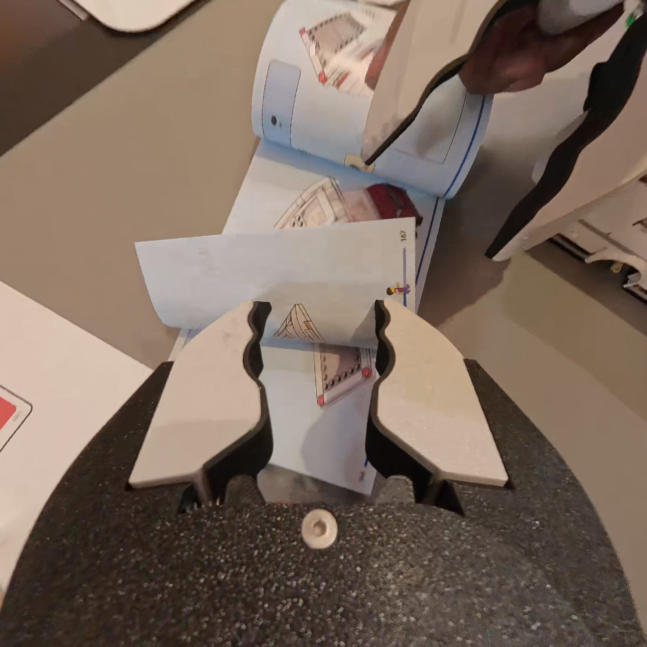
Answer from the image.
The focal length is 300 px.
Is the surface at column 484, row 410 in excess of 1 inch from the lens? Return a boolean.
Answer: True
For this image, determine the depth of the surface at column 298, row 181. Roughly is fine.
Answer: 8 inches
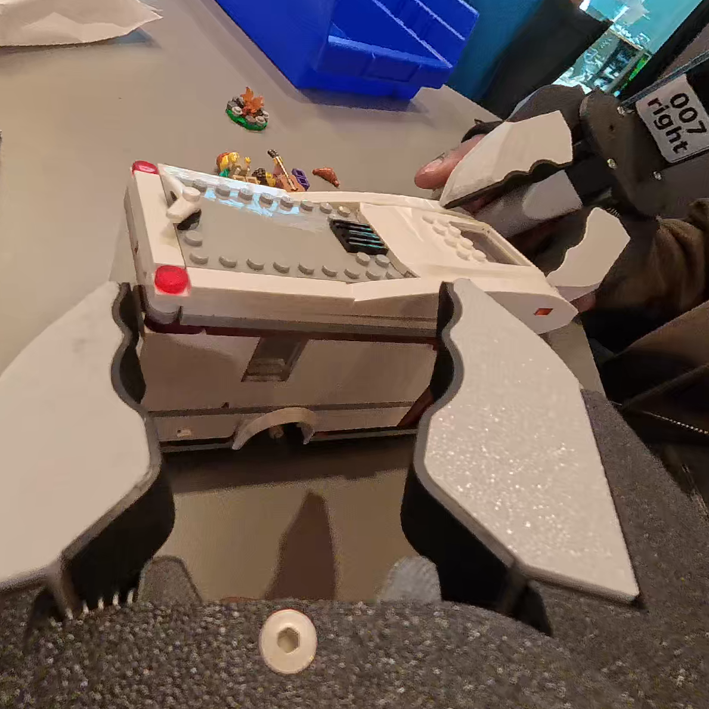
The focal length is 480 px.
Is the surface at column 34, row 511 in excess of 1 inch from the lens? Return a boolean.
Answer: True
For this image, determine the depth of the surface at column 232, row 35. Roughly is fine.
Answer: 16 inches
